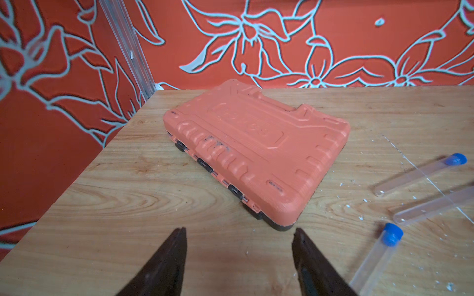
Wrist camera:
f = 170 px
Along the gripper's pointing direction, the orange tool case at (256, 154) lies ahead of the fingertips by 12.3 centimetres.
The left/right gap between the gripper fingers and the orange tool case measures 2.2 centimetres to the right.
Projected onto the approach axis, the distance from the fingertips to the tubes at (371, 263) comes to 3.9 centimetres.
Centering the tool tip on the tubes calls for a sideways translation of 13.8 centimetres to the right.
In the camera picture, the vertical way to aim at the tubes is down.
